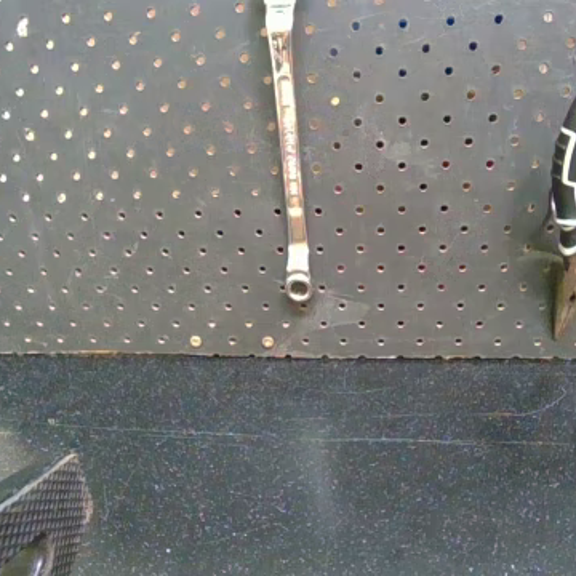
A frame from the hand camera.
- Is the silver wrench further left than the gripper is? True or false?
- True
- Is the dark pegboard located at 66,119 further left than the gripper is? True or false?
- True
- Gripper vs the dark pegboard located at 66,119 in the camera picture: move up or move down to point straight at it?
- Up
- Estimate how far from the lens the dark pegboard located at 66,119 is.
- About 322 millimeters
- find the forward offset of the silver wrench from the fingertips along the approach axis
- About 241 millimeters
